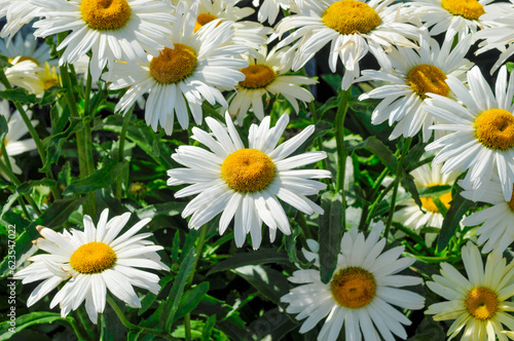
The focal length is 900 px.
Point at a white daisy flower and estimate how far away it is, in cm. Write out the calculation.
Location: (246, 179)
Endpoints: (170, 179), (328, 177)
Span in the image = sqrt((328 - 170)**2 + (179 - 177)**2) = 158 px
Actual span ~ 7.7 cm
Depth = focal length * actual span / span in the image = 900 * 7.7 / 158 = 43.9 cm
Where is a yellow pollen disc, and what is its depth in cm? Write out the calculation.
Location: (248, 171)
Endpoints: (221, 171), (273, 171)
Span in the image = 273 - 221 = 52 px
Actual span ~ 2.6 cm
Depth = focal length * actual span / span in the image = 900 * 2.6 / 52 = 45.0 cm
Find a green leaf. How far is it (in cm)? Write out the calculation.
Location: (330, 234)
Endpoints: (326, 282), (332, 193)
Span in the image = sqrt((332 - 326)**2 + (282 - 193)**2) = 89 px
Actual span ~ 4.8 cm
Depth = focal length * actual span / span in the image = 900 * 4.8 / 89 = 48.5 cm
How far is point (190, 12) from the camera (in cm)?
47.0
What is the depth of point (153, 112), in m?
0.456
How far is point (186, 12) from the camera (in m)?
0.479
